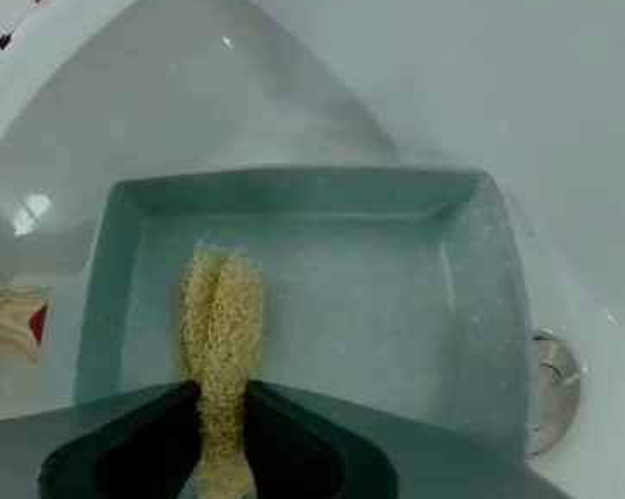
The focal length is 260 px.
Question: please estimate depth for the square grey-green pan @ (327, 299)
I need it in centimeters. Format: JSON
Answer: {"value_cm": 13.3}

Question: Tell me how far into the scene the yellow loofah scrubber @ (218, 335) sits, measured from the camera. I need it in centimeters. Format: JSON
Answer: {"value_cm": 9.3}

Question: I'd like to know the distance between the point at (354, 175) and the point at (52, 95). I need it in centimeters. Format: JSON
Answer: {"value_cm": 17.9}

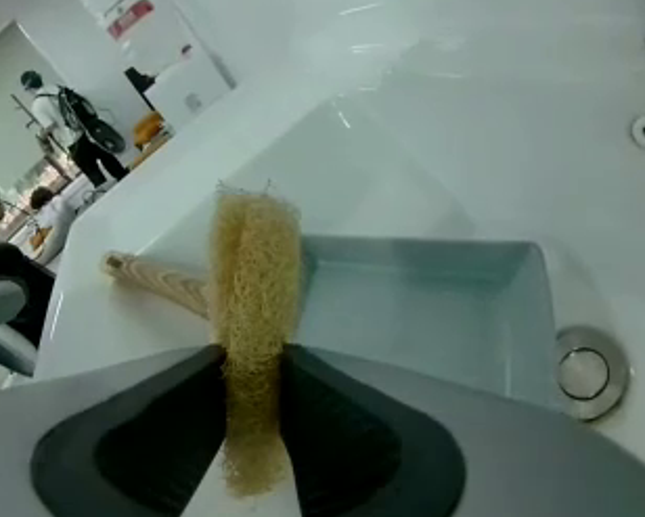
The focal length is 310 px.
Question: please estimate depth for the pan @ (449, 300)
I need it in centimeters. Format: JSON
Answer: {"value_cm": 26.5}

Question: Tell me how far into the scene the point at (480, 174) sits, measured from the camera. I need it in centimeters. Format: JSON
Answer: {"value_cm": 25.7}

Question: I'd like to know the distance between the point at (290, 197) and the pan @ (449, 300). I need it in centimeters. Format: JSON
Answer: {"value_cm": 18.5}

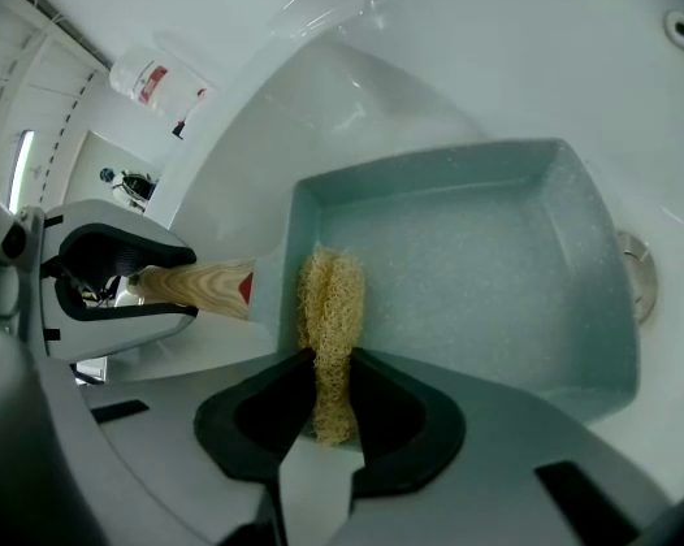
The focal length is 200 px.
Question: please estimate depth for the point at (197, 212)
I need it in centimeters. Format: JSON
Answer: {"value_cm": 14.5}

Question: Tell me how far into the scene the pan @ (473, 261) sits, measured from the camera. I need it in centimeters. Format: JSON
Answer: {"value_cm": 11.1}

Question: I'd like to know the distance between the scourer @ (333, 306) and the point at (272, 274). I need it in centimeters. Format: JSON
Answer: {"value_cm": 4.2}

